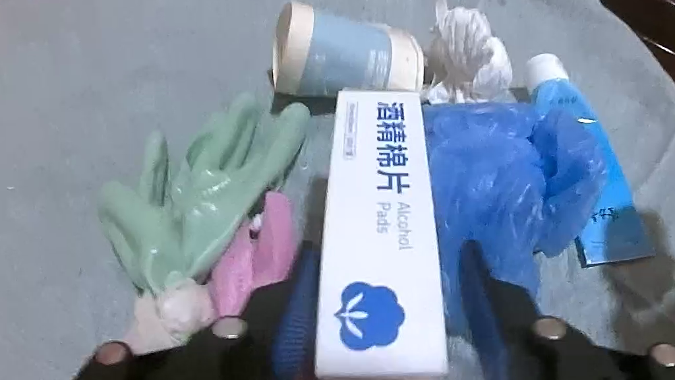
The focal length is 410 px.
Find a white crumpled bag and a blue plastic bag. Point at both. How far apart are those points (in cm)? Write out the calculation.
White crumpled bag: pixel (467, 51), depth ≈ 20.7 cm
Blue plastic bag: pixel (506, 176), depth ≈ 14.0 cm
Offset across the image ≈ 6.2 cm
Depth offset = 20.7 - 14.0 = 6.7 cm
Straight-line distance = sqrt(offset across the image^2 + depth offset^2) = sqrt(6.2^2 + 6.7^2) = 9.1 cm
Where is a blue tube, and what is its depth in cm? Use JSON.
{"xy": [617, 218], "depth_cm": 18.0}
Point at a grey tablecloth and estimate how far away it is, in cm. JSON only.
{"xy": [57, 65], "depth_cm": 25.3}
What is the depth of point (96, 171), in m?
0.18
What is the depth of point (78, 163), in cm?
18.5
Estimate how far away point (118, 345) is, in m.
0.06
